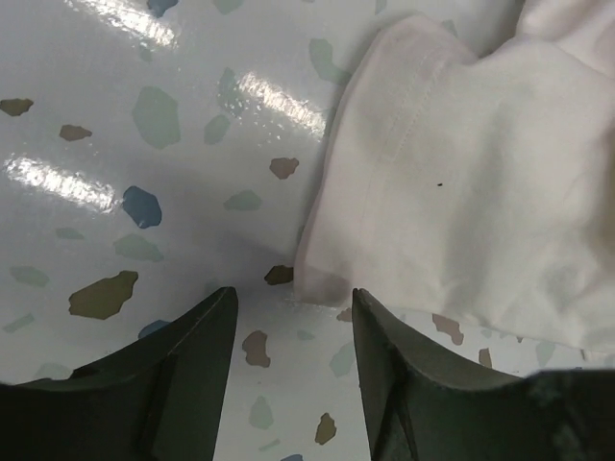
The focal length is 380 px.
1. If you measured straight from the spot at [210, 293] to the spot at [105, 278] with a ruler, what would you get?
4 centimetres
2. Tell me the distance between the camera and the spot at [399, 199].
16 centimetres
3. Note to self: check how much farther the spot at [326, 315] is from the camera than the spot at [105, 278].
3 centimetres
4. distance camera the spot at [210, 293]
15 centimetres
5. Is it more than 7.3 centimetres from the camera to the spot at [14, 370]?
yes
